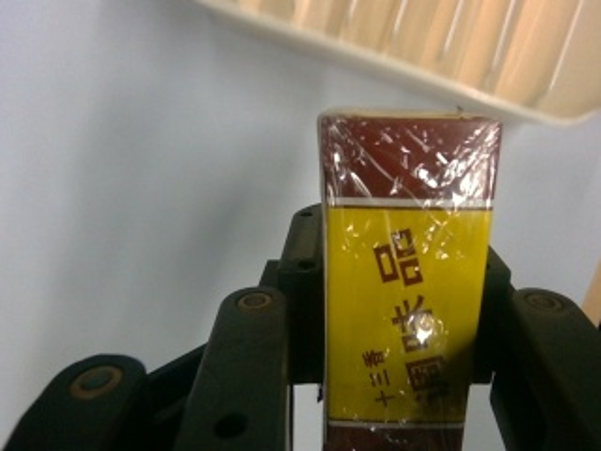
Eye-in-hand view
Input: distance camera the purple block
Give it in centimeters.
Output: can't see any purple block
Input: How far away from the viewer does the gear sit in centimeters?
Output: no gear in this image
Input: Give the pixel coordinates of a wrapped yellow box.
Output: x=408, y=290
